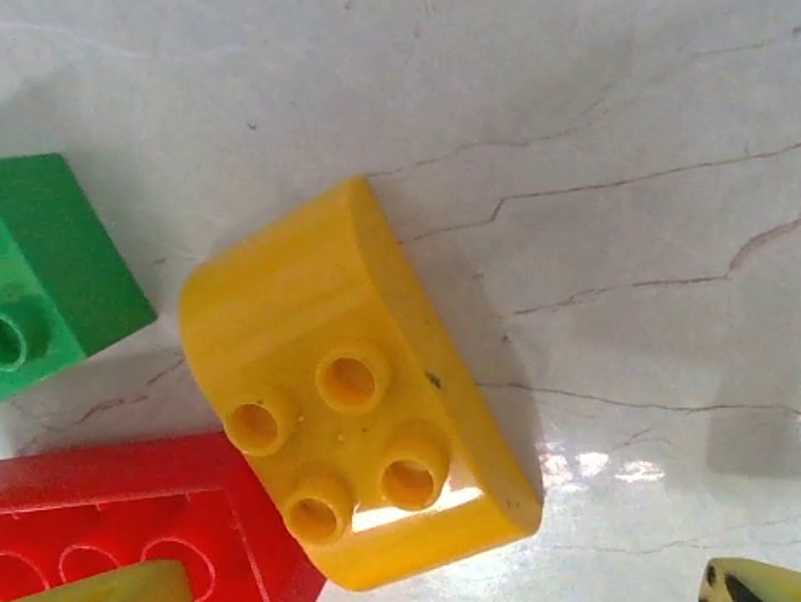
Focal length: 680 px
If the red lego at (23, 526) is dragged toward the yellow lego at (325, 361), which side of the red lego at (23, 526) trails, right or left?
left
To centre the red lego at (23, 526) in the photo, should the red lego at (23, 526) be slid left or right, as seen from the camera?
right
